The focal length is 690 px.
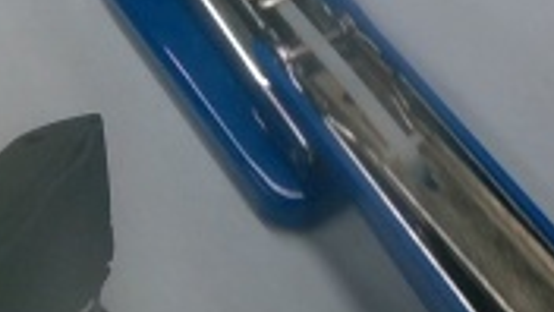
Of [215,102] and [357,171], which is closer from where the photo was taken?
[357,171]

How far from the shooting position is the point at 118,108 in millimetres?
176

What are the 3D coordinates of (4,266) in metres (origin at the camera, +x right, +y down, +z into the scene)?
(-0.027, 0.011, 0.070)

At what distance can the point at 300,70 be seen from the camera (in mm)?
142

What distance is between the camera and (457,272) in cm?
11.7

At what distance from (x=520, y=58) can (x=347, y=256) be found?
0.074 meters

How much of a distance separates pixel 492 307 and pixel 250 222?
0.208 feet

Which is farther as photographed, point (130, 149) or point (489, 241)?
point (130, 149)

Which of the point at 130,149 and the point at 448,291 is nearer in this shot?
the point at 448,291

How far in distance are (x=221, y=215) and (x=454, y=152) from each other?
5.8 cm

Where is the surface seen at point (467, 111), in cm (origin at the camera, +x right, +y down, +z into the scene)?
(4.9, -1.1, 17.2)

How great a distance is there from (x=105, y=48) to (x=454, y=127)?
100mm

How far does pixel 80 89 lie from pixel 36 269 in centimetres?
11.1

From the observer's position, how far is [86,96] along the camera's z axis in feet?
0.587

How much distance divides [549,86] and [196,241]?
98mm

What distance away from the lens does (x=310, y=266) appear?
154 mm

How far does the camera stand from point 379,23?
188 millimetres

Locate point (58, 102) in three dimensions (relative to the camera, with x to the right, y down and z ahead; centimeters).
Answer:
(-5.6, -1.4, 17.8)

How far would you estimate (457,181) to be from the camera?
0.125m

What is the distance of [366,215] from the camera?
0.434 feet

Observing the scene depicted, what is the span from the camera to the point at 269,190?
15.2 centimetres

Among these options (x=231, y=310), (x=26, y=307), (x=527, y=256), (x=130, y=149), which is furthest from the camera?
(x=130, y=149)

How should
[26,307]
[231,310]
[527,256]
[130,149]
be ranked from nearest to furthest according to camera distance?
[26,307] < [527,256] < [231,310] < [130,149]
